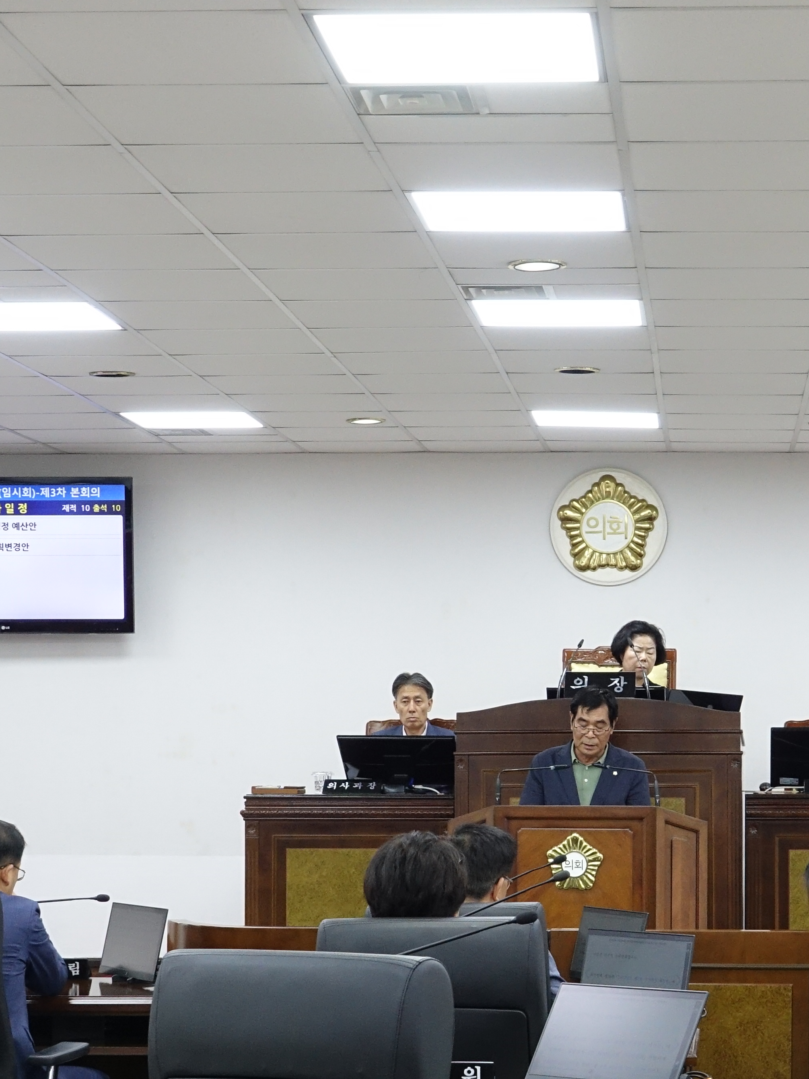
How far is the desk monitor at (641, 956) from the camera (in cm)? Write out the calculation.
Opposite edges: (573, 965), (689, 973)
Physical size ≈ 29.5 cm
Size in the image = √((689 - 573)² + (973 - 965)²) = 116 px
Focal length ≈ 2630 px
Distance = focal length × physical size / size in the image = 2630 × 29.5 / 116 = 668.8 cm
